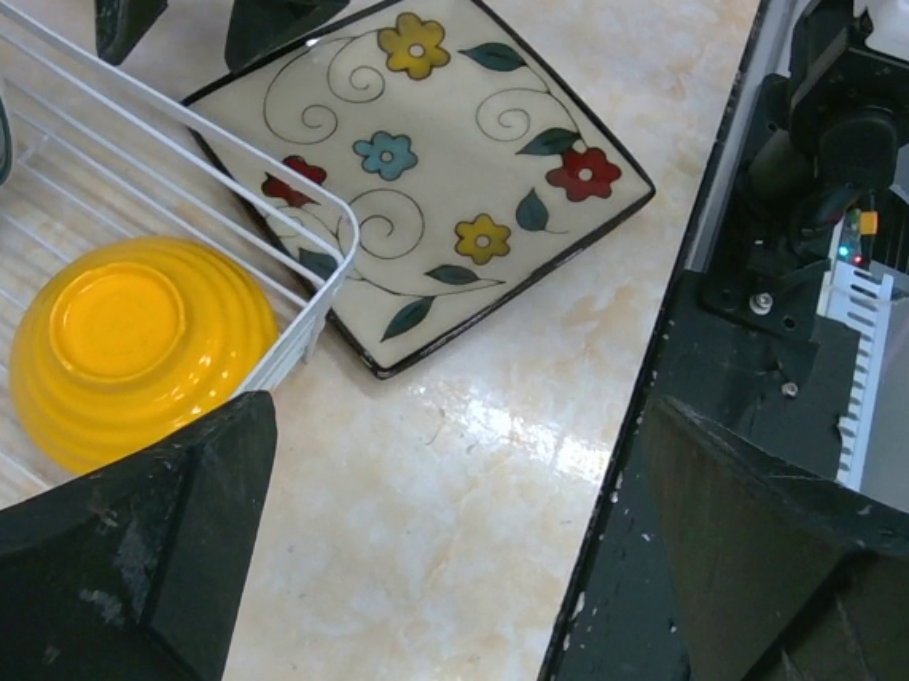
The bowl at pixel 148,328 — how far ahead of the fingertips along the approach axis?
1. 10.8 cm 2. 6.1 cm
1
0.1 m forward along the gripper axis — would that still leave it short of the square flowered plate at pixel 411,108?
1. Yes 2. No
1
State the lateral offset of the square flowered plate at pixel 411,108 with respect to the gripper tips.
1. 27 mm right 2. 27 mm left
2
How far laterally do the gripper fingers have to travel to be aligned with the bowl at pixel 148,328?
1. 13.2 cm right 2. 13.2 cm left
2
